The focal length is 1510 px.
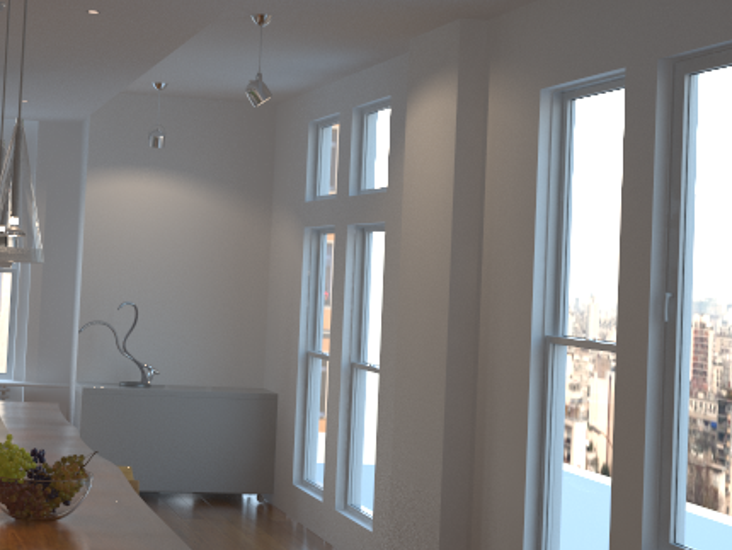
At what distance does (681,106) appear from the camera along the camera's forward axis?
17.1 feet

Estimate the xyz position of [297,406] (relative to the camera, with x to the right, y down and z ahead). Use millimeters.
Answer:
(-442, 829, 9649)

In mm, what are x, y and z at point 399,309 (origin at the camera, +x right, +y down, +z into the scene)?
(155, 162, 7380)

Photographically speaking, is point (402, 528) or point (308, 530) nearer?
point (402, 528)

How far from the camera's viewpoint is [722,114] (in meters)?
4.99

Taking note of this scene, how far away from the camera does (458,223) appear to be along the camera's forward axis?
674 centimetres

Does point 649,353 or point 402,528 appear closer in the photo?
point 649,353

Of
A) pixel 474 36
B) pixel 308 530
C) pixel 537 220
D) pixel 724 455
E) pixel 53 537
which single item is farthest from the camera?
pixel 308 530

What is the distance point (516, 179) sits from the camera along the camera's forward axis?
6.38 meters

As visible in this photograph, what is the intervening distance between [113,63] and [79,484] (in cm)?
306

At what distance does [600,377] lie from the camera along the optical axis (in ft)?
18.9

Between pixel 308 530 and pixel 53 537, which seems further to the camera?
pixel 308 530

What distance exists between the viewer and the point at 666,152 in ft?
17.3

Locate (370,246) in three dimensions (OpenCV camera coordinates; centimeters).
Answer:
(2, -17, 869)

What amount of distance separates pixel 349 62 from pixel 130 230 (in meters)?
2.63

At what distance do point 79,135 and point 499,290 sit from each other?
491 cm

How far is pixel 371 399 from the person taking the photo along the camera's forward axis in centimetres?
840

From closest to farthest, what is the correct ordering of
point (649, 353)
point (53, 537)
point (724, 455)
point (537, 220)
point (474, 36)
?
point (53, 537)
point (724, 455)
point (649, 353)
point (537, 220)
point (474, 36)

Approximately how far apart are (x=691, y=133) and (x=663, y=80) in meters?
0.22

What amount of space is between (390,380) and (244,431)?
95.3 inches

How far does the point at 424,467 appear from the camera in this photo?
695 centimetres

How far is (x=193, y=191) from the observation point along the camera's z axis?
33.9 ft

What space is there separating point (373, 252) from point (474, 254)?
190cm
